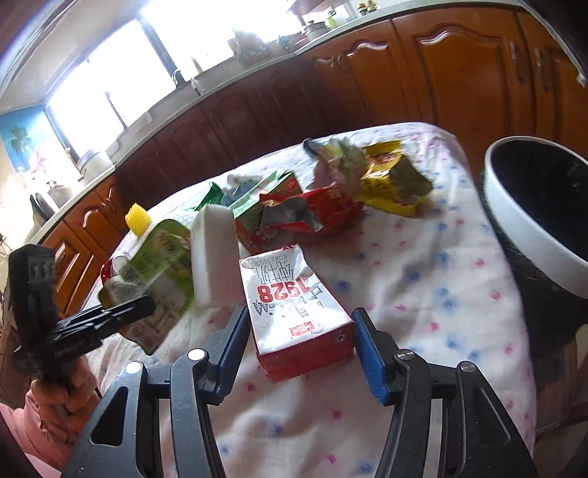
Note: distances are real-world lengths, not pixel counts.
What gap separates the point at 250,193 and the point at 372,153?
129 mm

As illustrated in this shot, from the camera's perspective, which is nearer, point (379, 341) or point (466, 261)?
point (379, 341)

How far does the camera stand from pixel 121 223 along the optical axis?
1.005 m

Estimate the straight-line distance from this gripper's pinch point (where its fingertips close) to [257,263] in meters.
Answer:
0.044

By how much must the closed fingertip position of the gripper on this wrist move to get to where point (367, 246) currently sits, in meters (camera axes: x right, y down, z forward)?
(0.054, -0.041, 0.044)

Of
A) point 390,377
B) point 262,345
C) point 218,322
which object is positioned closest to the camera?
point 390,377

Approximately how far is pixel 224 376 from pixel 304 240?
0.500 ft

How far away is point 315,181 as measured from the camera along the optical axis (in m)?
0.226

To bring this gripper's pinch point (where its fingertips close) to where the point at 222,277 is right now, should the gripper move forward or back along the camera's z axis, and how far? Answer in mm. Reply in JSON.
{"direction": "forward", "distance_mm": 27}

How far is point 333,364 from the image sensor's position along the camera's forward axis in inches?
4.66

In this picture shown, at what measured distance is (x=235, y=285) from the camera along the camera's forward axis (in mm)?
160

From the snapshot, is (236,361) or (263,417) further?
(263,417)

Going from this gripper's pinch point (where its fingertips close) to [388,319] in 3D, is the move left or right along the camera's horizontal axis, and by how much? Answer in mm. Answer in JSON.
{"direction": "right", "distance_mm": 53}

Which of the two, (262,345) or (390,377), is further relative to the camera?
(262,345)

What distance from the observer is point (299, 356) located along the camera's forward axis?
98 millimetres

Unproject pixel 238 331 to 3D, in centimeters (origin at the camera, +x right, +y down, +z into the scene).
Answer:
(-2.7, 3.5, 9.4)

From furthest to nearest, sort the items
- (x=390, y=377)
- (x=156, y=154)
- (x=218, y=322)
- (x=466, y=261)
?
1. (x=156, y=154)
2. (x=218, y=322)
3. (x=466, y=261)
4. (x=390, y=377)

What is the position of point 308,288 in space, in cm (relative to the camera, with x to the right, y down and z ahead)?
(0.6, 2.0, 12.4)

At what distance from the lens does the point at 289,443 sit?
9.6 cm

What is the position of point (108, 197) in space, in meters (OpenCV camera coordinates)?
(-1.091, -0.315, 0.936)

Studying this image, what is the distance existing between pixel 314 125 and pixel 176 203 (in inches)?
48.92

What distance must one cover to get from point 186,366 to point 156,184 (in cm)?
160.0

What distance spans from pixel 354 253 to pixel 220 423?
0.530 ft

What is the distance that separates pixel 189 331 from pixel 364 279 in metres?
0.166

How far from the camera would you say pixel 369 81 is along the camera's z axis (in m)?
0.747

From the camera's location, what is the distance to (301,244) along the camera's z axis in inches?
8.09

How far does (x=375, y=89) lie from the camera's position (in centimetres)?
76.0
